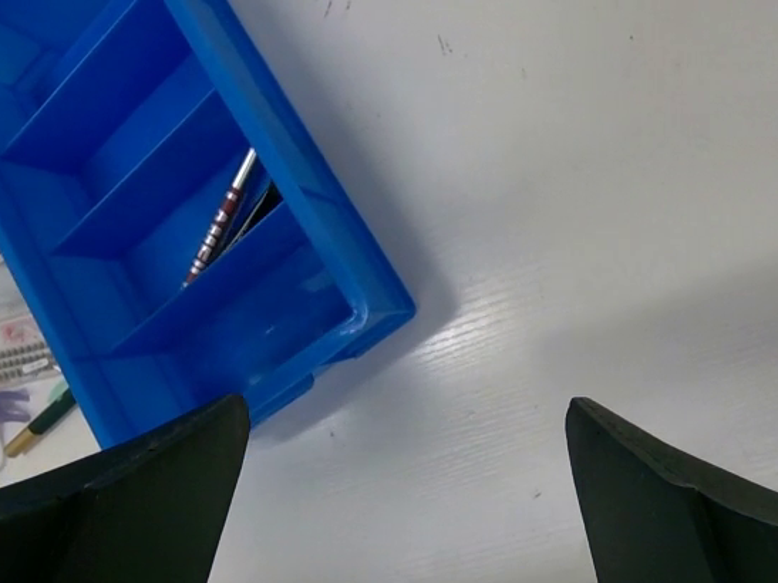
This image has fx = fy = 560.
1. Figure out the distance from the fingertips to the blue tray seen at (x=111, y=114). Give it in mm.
roughly 382 mm
